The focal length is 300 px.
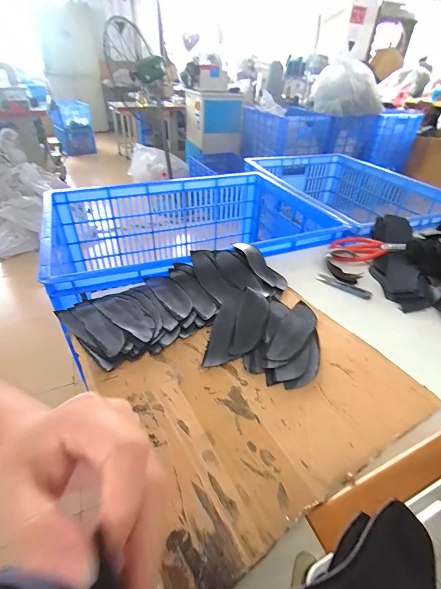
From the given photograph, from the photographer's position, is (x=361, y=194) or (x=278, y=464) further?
(x=361, y=194)

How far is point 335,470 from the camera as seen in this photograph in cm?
30.2

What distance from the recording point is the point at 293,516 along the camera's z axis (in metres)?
0.272

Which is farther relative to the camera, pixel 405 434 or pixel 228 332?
pixel 228 332

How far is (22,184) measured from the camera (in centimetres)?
236.6

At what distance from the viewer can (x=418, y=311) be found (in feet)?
1.661

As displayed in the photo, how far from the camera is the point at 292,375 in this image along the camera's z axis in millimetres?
389

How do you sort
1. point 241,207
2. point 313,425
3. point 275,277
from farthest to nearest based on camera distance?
point 241,207 → point 275,277 → point 313,425

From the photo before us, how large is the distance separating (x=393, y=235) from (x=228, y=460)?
0.611 m

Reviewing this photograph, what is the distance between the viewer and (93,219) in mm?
920

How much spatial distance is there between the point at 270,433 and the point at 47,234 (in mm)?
563

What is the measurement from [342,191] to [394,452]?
1276 millimetres

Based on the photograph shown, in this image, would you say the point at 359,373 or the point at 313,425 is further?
the point at 359,373

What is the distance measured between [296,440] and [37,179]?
2651mm

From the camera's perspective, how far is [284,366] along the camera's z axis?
1.310ft

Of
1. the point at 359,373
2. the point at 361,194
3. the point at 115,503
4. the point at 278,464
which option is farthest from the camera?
the point at 361,194

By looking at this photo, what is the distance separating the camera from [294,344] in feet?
1.413

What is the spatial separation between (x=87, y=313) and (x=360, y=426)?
40.1cm

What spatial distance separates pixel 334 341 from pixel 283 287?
14.4 cm

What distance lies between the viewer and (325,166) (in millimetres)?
1342

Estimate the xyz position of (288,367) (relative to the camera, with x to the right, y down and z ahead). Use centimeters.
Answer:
(8.9, 9.6, 39.7)

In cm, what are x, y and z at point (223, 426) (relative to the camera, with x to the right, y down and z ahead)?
(0.3, 14.6, 33.6)

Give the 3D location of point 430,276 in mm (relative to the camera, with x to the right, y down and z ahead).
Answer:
(383, -33, 554)
